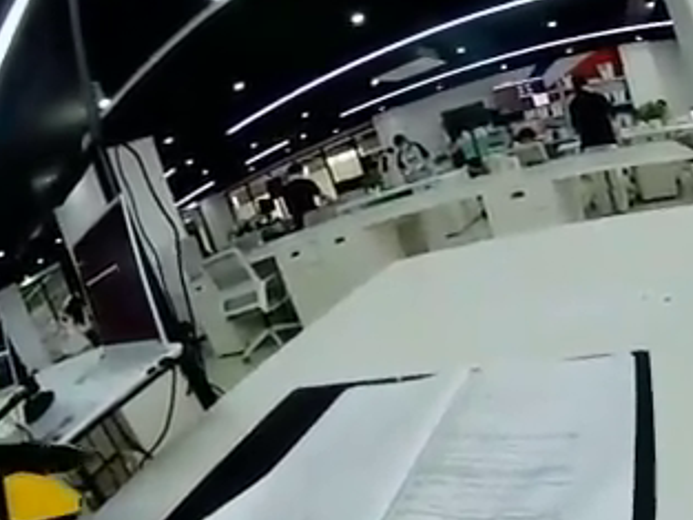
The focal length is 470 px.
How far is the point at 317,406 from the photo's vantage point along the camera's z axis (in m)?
0.594

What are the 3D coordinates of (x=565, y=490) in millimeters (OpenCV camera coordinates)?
(148, 153, 264)

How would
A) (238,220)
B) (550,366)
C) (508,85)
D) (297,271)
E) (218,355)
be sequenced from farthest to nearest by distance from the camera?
(238,220) > (508,85) > (218,355) > (297,271) > (550,366)

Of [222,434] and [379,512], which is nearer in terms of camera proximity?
[379,512]

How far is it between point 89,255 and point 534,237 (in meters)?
0.964

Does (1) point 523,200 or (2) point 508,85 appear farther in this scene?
(2) point 508,85

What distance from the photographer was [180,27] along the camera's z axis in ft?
10.340

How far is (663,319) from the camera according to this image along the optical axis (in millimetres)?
453

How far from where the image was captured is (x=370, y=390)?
57.1cm

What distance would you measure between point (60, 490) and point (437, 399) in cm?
37.3

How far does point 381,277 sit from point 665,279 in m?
0.745

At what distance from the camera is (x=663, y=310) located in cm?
47.2

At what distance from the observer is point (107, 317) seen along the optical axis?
2.627ft

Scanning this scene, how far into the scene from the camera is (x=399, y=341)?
0.704m

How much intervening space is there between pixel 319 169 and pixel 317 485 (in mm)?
6182

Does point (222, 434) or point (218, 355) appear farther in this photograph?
point (218, 355)

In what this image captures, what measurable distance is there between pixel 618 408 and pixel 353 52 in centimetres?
550.2

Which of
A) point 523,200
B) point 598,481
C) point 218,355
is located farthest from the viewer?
point 218,355

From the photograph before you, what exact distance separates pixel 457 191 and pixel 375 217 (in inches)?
21.65

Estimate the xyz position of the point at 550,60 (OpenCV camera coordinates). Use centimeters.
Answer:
(285.6, -317.5, 616.6)

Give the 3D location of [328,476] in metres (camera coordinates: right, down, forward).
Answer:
(-0.021, 0.204, 0.411)

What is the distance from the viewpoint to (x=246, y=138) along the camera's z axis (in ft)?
19.713

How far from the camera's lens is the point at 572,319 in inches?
21.67
